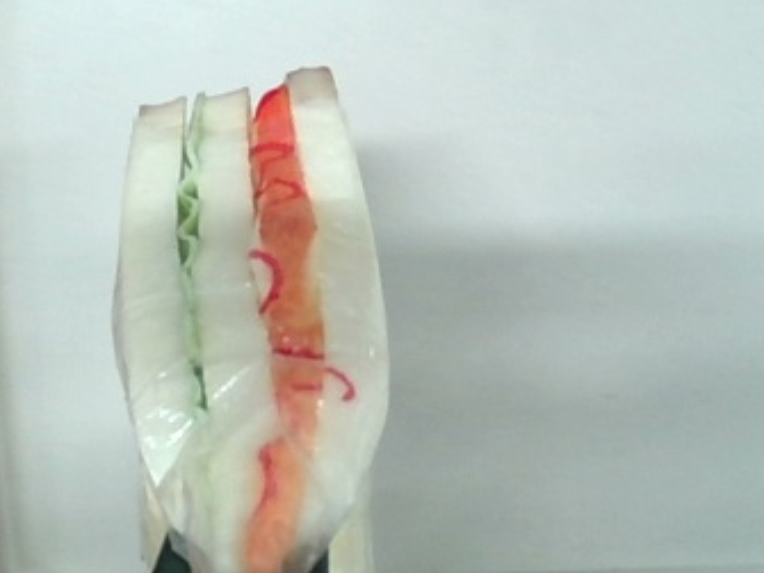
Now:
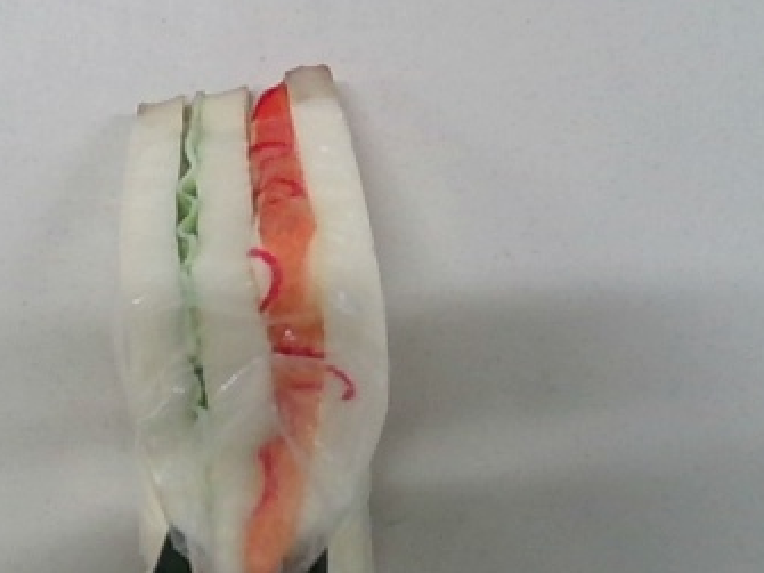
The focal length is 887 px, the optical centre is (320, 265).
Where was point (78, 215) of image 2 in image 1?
[425, 167]
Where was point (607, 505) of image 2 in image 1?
[760, 397]
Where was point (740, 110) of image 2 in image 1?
out of view
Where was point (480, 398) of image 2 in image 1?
[681, 315]
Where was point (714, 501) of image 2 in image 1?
out of view
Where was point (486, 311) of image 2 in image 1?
[694, 255]
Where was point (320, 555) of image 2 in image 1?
on the gripper
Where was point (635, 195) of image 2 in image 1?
out of view
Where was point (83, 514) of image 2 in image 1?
[403, 369]
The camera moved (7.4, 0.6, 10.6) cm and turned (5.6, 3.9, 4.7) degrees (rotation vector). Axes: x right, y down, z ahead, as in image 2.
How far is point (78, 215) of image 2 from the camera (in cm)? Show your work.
Match in image 1: (425, 167)
Lens distortion: small
Without the rotation = (425, 167) rotated by (-5.6, -3.9, -4.7) degrees = (359, 249)
Disparity in x = 359 - 78 = 281 px
Pixels from centre = 359 - 320 = 39 px
Depth = (focal length × move right - pixels from centre × move ahead) / disparity = (887 × 7.4 - 39 × 10.6) / 281 = (6563.8 - 413.4) / 281 = 6150.4 / 281 = 21.9 cm
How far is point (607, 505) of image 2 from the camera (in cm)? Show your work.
Match in image 1: (760, 397)
Lens distortion: small
Without the rotation = (760, 397) rotated by (-5.6, -3.9, -4.7) degrees = (707, 448)
Disparity in x = 707 - 607 = 100 px
Pixels from centre = 707 - 320 = 387 px
Depth = (focal length × move right - pixels from centre × move ahead) / disparity = (887 × 7.4 - 387 × 10.6) / 100 = (6563.8 - 4102.2) / 100 = 2461.6 / 100 = 24.6 cm
